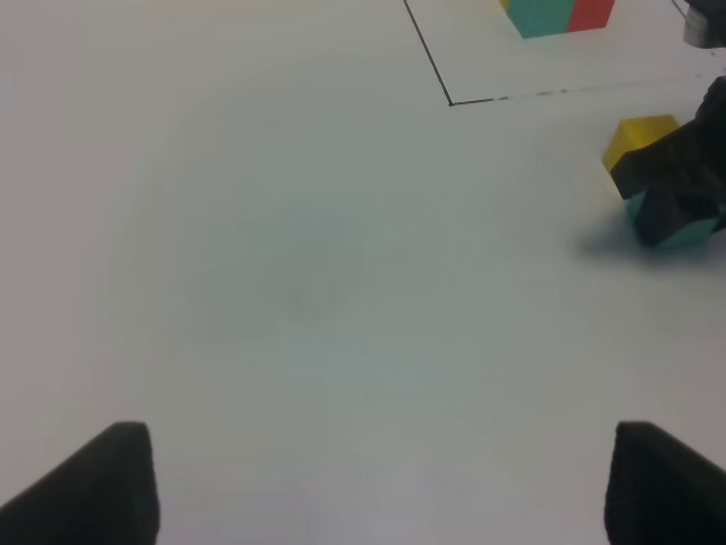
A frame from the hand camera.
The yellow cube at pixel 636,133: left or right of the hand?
The yellow cube at pixel 636,133 lies to the gripper's right.

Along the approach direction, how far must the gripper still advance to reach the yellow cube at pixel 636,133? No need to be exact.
Along the gripper's pointing direction, the yellow cube at pixel 636,133 lies ahead of the fingertips by 37 centimeters.

